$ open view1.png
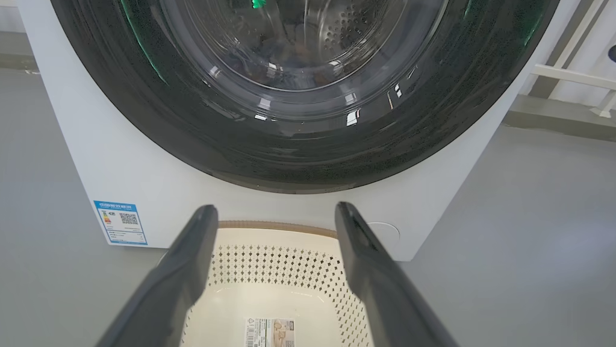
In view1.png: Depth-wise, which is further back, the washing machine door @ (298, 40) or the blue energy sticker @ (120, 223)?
the blue energy sticker

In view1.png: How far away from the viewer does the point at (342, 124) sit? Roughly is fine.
35 centimetres

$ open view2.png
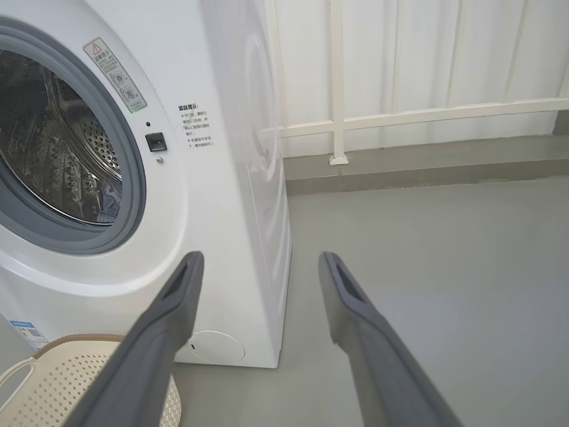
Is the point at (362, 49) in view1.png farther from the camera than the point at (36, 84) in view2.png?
no

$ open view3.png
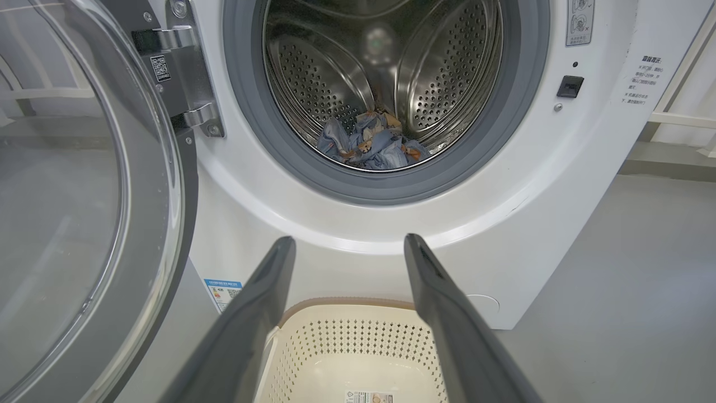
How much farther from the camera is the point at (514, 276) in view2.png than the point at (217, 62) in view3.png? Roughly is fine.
41 centimetres

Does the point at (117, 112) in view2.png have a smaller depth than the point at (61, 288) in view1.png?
yes

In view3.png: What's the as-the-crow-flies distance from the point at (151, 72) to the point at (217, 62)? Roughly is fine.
6 centimetres

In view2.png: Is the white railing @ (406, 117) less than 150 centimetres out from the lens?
yes

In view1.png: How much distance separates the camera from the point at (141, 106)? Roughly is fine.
29 centimetres

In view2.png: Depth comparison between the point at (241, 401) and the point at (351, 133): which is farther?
the point at (351, 133)

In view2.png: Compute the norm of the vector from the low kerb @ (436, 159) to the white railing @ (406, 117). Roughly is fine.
18 centimetres

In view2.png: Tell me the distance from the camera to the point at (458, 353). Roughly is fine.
53 centimetres

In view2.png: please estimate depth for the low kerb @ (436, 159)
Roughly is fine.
104 centimetres

